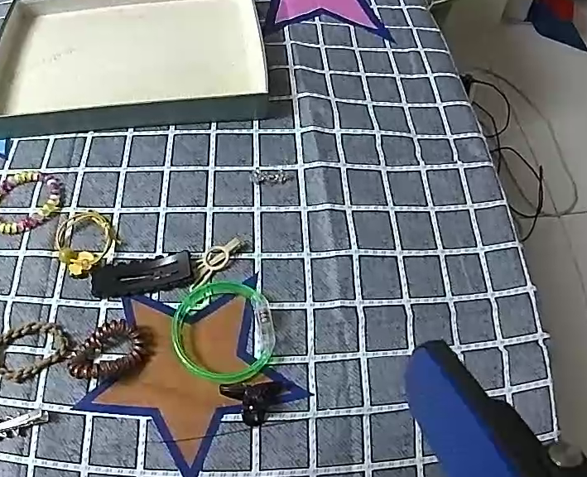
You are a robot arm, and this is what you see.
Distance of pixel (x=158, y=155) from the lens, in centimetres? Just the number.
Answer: 44.2
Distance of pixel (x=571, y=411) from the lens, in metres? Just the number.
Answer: 0.928
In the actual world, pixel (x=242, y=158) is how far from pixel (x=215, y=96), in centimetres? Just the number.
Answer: 6.1
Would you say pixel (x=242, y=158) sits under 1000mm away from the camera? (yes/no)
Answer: Yes
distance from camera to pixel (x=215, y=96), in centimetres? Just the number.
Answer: 43.8
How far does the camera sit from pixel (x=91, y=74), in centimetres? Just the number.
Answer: 48.1
